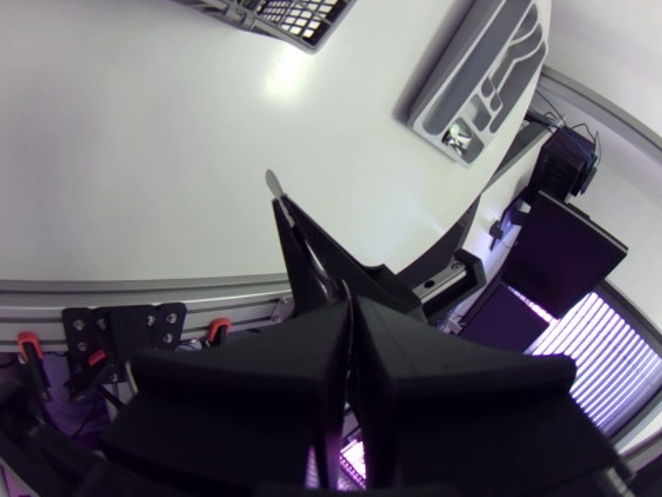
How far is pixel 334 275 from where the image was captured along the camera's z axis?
0.14 meters

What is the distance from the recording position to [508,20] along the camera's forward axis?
14.15 inches

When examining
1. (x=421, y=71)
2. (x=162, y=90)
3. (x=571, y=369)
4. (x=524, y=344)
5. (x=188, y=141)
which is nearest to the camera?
(x=571, y=369)

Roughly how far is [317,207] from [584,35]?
0.99 meters

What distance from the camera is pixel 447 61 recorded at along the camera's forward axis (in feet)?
1.21

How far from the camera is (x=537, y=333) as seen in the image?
1.45m

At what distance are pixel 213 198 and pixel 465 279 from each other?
0.28m

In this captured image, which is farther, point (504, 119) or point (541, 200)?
point (541, 200)

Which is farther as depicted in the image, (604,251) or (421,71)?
(604,251)

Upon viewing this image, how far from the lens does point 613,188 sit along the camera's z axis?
4.316ft

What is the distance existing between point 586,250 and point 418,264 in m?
0.75

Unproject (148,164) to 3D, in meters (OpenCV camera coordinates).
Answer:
(-0.177, -0.076, 0.256)

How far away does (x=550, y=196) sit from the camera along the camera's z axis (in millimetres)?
969

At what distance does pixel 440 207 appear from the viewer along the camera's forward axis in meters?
0.73

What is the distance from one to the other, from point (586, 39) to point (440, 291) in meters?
1.06

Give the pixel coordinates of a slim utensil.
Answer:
[287, 221]

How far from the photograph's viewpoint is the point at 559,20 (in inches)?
22.53

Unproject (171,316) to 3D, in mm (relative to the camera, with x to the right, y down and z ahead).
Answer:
(-194, 85, 339)

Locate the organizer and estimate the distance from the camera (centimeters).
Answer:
(477,69), 41.0 centimeters
